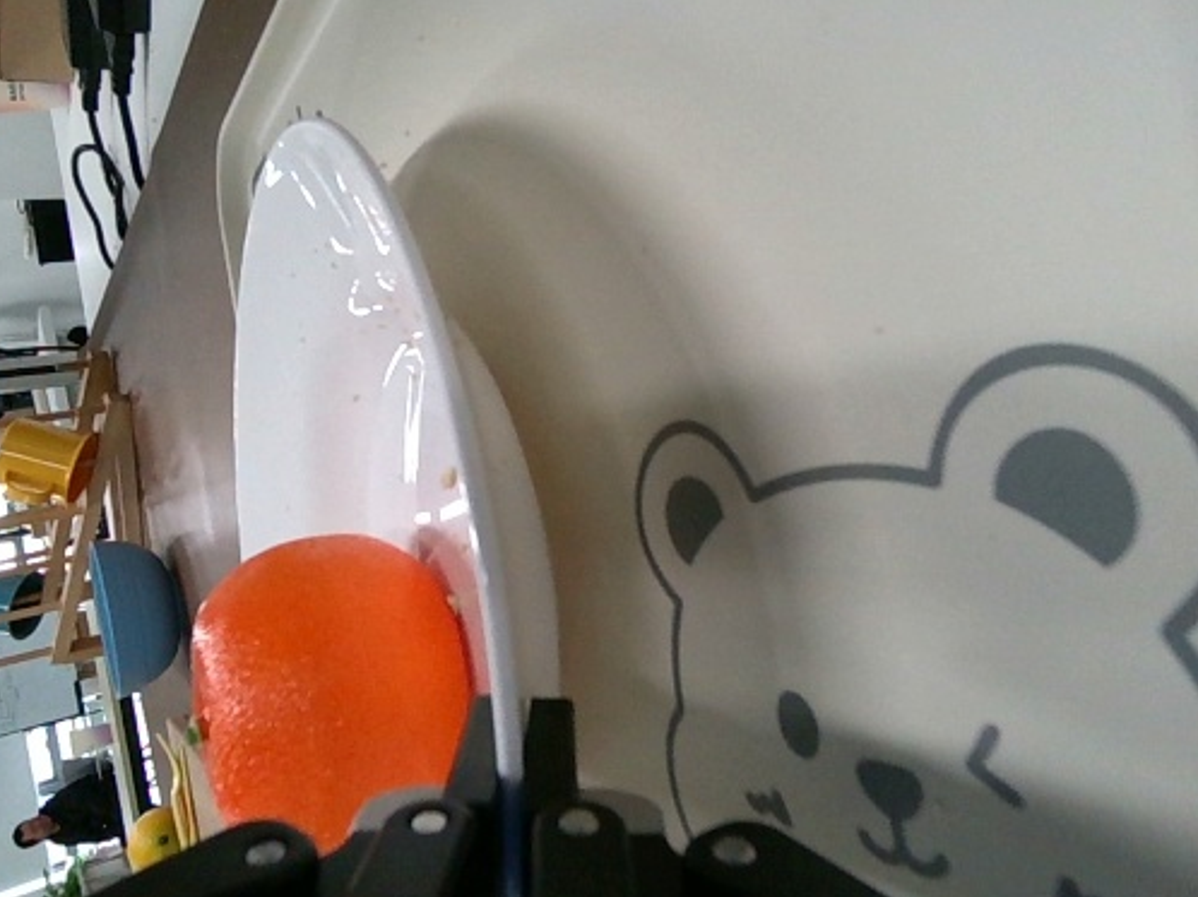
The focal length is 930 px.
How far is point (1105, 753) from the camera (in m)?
0.11
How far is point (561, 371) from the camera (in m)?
0.20
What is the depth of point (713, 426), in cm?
15.9
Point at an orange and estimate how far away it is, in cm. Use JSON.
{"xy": [330, 655], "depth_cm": 20.2}
